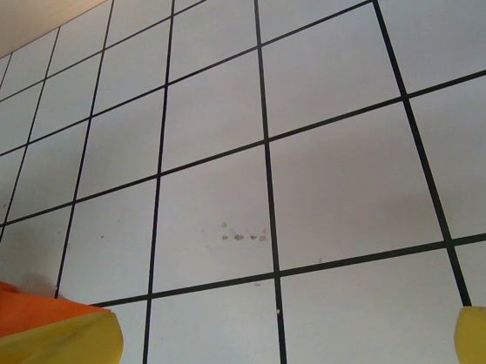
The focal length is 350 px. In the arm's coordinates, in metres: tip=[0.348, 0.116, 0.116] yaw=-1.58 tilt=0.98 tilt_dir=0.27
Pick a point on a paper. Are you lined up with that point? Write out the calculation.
Paper: pixel (22, 296)
Going straight down, the gripper lands at: (363, 348)
Error right in the picture ≈ -0.274 m
Error up in the picture ≈ 0.048 m
Picture right, in the arm's axes = (cos(yaw), sin(yaw)) = (cos(-1.58), sin(-1.58)) = (-0.009, -1.000)
Picture up, in the arm's axes = (-sin(yaw), cos(yaw)) = (1.000, -0.009)
Move = error right × picture right + error up × picture up = -0.274 × (-0.009, -1.000) + 0.048 × (1.000, -0.009) = (0.050, 0.274) m
Target = tip + move = (0.348, 0.116) + (0.050, 0.274) = (0.398, 0.390) m
Distance to move = √(0.050² + 0.274²) = 0.279 m
Lined up (within 0.02 m)? 0.279 ≥ 0.02, so no
